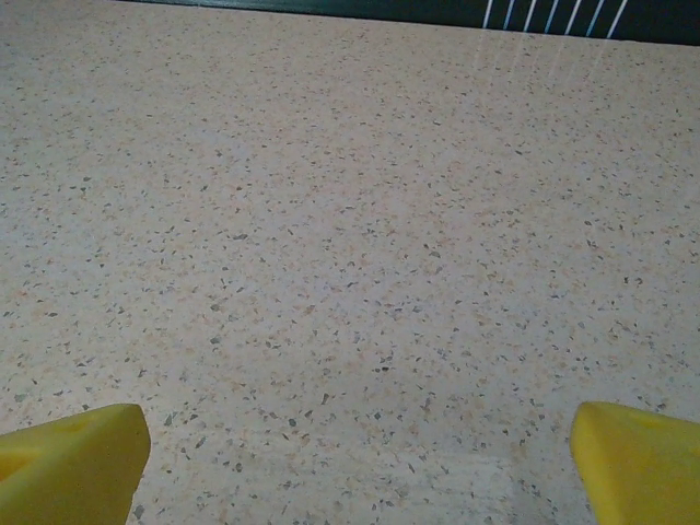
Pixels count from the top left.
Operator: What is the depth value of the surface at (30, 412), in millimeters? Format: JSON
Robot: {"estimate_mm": 165}
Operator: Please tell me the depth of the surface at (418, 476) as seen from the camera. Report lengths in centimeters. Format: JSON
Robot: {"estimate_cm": 15.3}
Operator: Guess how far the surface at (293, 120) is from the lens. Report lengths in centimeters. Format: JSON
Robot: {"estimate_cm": 29.1}
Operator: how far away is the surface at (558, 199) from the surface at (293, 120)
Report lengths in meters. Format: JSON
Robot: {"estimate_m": 0.176}
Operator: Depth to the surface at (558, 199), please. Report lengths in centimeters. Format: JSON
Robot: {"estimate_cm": 24.6}
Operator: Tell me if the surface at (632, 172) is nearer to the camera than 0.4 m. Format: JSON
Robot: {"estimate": true}
